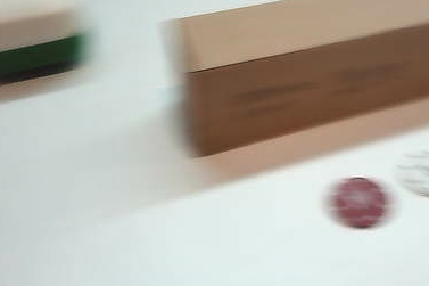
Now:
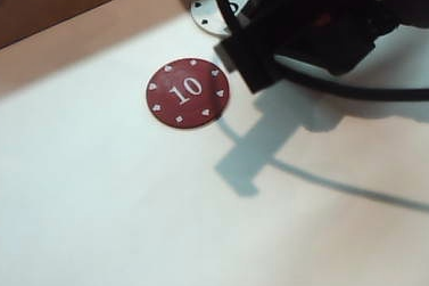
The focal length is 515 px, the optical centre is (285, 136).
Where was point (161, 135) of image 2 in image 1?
[337, 228]
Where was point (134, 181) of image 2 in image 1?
[316, 258]
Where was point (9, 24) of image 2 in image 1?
[238, 133]
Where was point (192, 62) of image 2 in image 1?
[364, 181]
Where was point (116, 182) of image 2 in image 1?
[303, 256]
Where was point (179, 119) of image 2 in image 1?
[351, 219]
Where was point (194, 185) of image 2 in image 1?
[361, 270]
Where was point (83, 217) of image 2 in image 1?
[278, 276]
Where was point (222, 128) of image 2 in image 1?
[383, 232]
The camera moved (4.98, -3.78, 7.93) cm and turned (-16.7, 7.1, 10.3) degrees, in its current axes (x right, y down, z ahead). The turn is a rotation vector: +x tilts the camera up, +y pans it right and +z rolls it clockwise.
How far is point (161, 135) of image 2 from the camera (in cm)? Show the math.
Match in image 1: (337, 228)
Lens distortion: small
With the camera's turn undone = (337, 228) rotated by (16.7, -7.1, -10.3) degrees = (275, 72)
Disparity in x = 275 - 161 = 114 px
Pixels from centre = 275 - 285 = -10 px
Depth = (focal length × move right - pixels from centre × move ahead) / disparity = (515 × 4.98 - (-10) × 7.93) / 114 = (2564.7 - (-79.3)) / 114 = 2644 / 114 = 23.2 cm
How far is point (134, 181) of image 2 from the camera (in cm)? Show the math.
Match in image 1: (316, 258)
Lens distortion: small
With the camera's turn undone = (316, 258) rotated by (16.7, -7.1, -10.3) degrees = (259, 105)
Disparity in x = 259 - 134 = 125 px
Pixels from centre = 259 - 285 = -26 px
Depth = (focal length × move right - pixels from centre × move ahead) / disparity = (515 × 4.98 - (-26) × 7.93) / 125 = (2564.7 - (-206.18)) / 125 = 2770.88 / 125 = 22.2 cm
